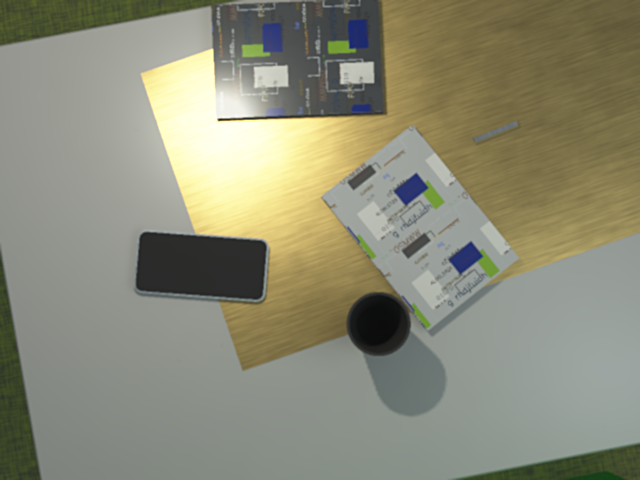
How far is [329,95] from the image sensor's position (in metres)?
1.540

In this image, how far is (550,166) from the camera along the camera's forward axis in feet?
5.081

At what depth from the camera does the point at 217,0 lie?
8.278 ft

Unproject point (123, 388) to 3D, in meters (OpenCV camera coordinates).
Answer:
(-0.217, 0.164, 1.531)

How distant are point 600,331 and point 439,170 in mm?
252

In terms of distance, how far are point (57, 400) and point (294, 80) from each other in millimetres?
440

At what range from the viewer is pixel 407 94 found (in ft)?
5.101

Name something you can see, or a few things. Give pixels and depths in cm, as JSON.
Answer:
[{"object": "cup", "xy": [378, 324], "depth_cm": 153.2}]

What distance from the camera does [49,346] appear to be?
153.4cm

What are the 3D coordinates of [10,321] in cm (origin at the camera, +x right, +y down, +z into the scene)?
(-55.3, 14.5, 248.0)

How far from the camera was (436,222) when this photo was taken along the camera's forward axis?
153.1 centimetres

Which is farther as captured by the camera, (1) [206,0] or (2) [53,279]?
(1) [206,0]

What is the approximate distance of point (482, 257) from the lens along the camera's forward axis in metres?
1.528

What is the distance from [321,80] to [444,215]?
0.664 feet

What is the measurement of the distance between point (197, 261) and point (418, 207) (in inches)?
9.88

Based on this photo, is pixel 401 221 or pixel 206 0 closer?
pixel 401 221

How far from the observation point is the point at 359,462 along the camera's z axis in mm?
1525
